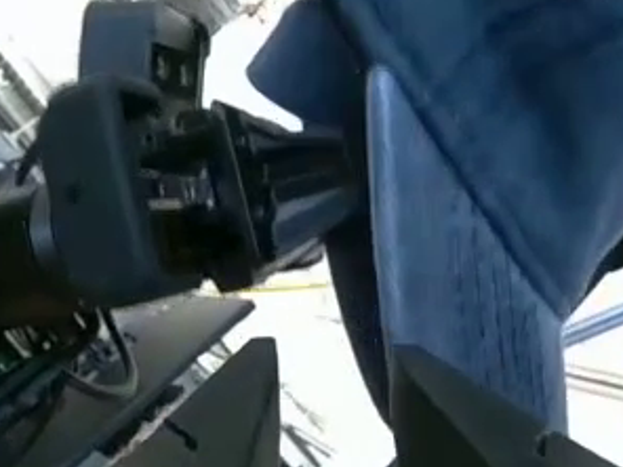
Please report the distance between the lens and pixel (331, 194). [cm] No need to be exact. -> 24
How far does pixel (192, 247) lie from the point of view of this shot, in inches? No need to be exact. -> 8
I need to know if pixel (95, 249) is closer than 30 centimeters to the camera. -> yes
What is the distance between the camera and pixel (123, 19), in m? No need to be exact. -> 0.27
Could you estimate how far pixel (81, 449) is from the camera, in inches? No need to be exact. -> 35
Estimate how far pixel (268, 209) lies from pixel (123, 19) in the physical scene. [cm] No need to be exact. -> 10
